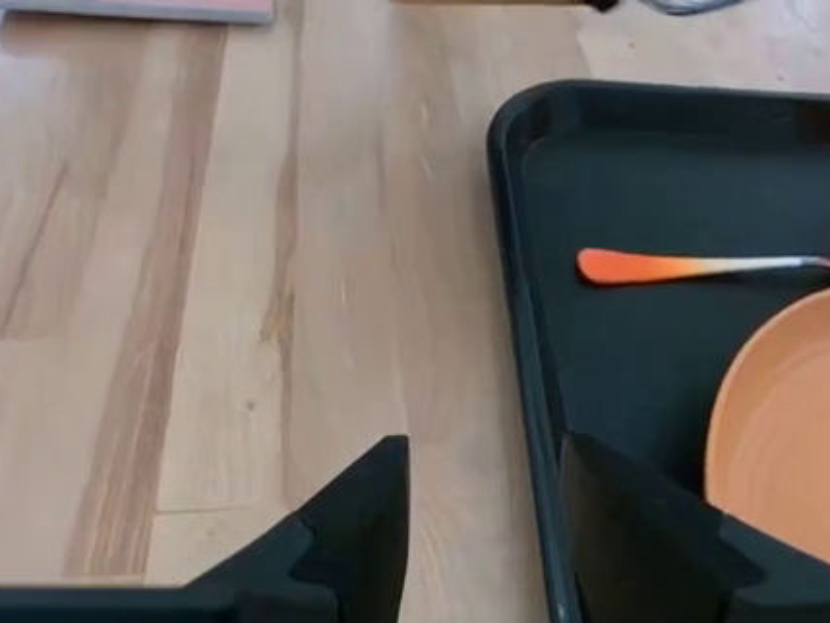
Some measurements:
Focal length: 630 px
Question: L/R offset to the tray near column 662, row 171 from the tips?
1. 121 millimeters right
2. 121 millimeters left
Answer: 1

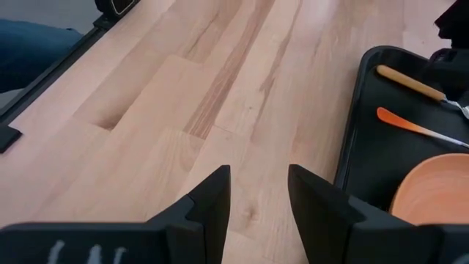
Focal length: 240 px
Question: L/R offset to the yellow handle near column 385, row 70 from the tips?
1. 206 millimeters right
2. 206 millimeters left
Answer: 1

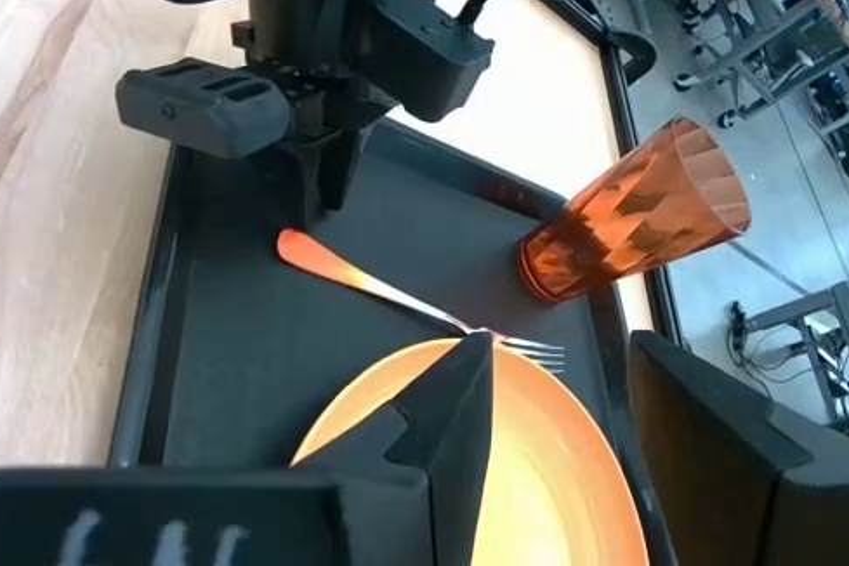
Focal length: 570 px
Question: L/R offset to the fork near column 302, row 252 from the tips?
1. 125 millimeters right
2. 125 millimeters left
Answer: 2

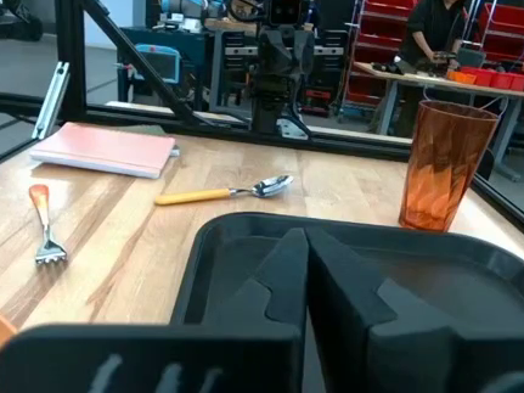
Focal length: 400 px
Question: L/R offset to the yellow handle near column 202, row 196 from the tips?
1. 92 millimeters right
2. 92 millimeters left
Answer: 2

